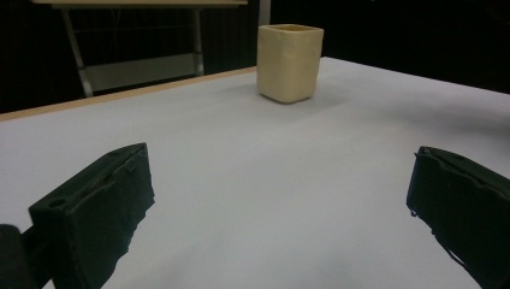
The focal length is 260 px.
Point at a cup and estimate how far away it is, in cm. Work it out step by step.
Location: (289, 60)
Endpoints: (256, 63), (319, 65)
Apparent span = √((319 - 256)² + (65 - 63)²) = 63 px
Actual span ≈ 10.1 cm
Depth = focal length × actual span / apparent span = 260 × 10.1 / 63 = 41.7 cm
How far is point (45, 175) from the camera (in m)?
0.25
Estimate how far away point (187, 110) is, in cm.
39.7
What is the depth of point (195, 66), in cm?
182.4
